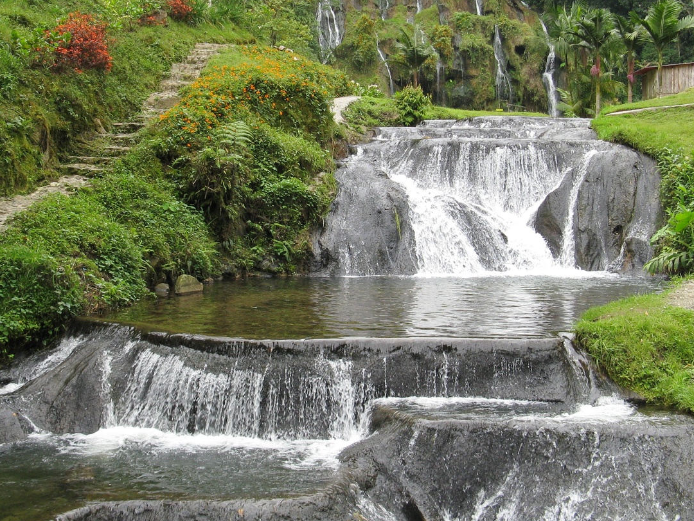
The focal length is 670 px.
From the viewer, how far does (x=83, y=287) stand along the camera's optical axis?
962 centimetres

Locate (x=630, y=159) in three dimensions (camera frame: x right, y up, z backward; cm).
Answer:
(653, 235, -1549)

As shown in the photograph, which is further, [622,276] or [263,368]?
[622,276]

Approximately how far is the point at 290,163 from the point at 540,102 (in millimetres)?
26748

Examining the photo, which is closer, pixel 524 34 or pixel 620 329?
pixel 620 329

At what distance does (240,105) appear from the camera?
14916 millimetres

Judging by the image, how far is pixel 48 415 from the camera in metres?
7.42

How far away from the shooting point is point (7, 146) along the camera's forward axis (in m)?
11.0

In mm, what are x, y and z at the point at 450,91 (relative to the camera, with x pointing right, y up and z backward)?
(5628, 9215, -35986)

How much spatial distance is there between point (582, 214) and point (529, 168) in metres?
2.07

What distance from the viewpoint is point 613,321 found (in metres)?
7.51

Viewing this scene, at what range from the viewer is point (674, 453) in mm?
5786

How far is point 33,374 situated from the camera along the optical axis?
26.7 ft

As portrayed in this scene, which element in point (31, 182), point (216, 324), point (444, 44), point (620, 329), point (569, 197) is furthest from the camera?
point (444, 44)

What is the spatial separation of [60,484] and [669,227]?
1095 cm

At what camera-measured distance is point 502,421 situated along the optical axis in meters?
6.11

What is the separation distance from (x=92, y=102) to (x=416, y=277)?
26.0 feet

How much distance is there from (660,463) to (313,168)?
1105 cm

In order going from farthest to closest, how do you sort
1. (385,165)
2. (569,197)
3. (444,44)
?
(444,44) → (385,165) → (569,197)

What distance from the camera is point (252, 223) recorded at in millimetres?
13896

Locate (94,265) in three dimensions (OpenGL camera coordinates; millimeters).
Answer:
(-3835, -76, -10086)

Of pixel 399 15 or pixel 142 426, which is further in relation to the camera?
pixel 399 15

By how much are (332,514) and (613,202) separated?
38.6ft
